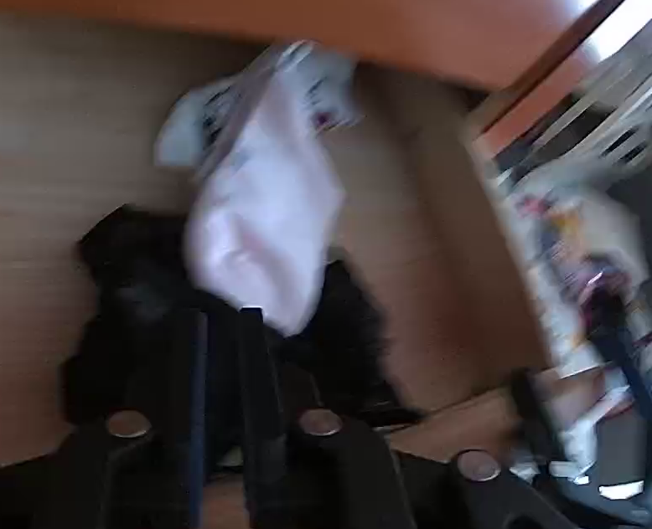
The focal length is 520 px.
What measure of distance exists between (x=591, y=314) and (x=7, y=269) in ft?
2.750

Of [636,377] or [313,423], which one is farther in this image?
[636,377]

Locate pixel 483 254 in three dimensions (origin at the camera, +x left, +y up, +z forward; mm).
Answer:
(-105, 4, 332)

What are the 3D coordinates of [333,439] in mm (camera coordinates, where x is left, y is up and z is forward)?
(-2, -28, 79)

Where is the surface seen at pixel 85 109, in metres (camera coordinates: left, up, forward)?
(0.133, 0.086, 0.254)

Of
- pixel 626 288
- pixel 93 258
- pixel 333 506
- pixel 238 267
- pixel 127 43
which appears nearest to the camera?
pixel 333 506

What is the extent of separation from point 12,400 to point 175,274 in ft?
0.302

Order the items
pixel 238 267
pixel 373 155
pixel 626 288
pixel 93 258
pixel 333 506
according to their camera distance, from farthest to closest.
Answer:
pixel 626 288, pixel 373 155, pixel 238 267, pixel 93 258, pixel 333 506

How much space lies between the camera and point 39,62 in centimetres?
24.6

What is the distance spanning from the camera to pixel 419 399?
31.2 centimetres

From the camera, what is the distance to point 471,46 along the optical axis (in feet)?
0.821

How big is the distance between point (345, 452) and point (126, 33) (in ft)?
0.992

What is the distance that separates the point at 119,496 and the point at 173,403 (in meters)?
0.022

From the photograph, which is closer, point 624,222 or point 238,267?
point 238,267

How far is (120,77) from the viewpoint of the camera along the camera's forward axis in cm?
27.3

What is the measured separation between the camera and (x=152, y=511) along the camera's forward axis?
0.066 metres

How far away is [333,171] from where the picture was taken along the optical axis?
0.341m

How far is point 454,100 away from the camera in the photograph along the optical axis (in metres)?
0.345

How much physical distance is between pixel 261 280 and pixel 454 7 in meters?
0.162

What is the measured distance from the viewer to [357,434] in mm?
80

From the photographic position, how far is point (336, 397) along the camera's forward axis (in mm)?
256

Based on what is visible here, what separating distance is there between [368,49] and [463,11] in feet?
0.171

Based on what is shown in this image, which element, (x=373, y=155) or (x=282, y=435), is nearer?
(x=282, y=435)
